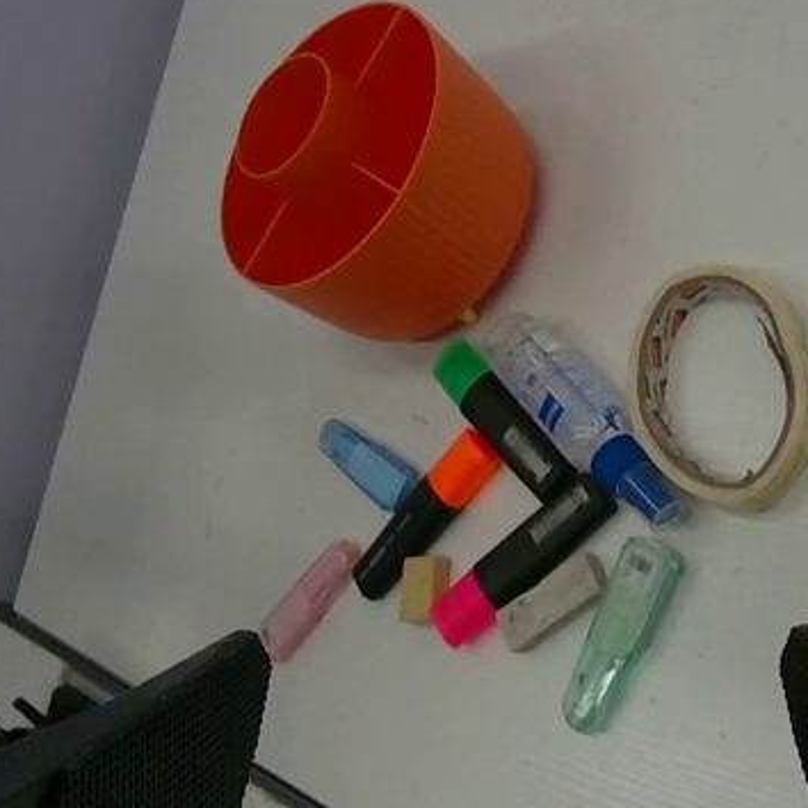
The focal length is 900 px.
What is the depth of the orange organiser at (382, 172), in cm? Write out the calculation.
Physical span ≈ 14.2 cm
Edge pixels: (266, 80), (481, 295)
Span in pixels = √((481 - 266)² + (295 - 80)²) = 304 px
Distance from the camera = focal length · physical span / span in pixels = 900 · 14.2 / 304 = 42.0 cm
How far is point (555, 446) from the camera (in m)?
0.403
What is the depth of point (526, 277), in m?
0.456
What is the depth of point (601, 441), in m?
0.378
